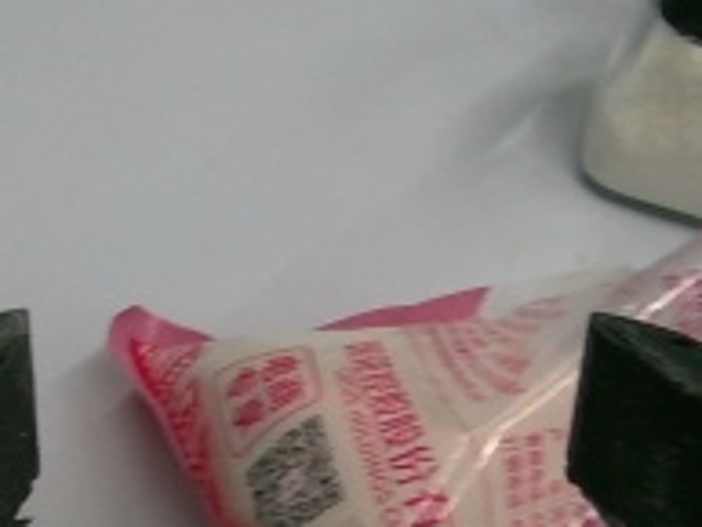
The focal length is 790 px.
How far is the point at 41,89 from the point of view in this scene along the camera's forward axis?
301 millimetres

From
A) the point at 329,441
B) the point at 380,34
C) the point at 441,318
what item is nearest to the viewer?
the point at 329,441

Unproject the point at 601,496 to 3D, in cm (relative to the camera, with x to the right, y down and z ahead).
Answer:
(2.8, 2.7, 9.4)

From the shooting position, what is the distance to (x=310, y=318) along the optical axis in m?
0.24

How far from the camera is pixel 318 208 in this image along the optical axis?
281mm

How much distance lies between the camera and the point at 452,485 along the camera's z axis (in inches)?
5.39

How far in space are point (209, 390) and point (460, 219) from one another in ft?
0.49

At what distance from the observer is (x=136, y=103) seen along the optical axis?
0.30m

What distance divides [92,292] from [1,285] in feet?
0.09

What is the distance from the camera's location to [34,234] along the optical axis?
24.6 cm

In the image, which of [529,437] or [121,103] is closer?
[529,437]

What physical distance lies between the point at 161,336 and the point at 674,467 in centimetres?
13.2

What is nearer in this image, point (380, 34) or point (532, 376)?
point (532, 376)

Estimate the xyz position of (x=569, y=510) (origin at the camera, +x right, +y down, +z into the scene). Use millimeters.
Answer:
(38, 44, 143)

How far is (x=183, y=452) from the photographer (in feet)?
0.56

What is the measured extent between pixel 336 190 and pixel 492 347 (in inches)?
5.20

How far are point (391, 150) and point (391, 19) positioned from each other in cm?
10.2

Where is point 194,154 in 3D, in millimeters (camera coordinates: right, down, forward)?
(-58, -40, 290)

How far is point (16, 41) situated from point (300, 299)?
17.7 centimetres

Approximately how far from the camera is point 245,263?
10.05 inches

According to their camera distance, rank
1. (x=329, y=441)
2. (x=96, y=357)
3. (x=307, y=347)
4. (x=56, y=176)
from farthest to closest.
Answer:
(x=56, y=176)
(x=96, y=357)
(x=307, y=347)
(x=329, y=441)

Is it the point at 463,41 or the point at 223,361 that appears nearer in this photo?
the point at 223,361

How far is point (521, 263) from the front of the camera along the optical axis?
28.2 cm
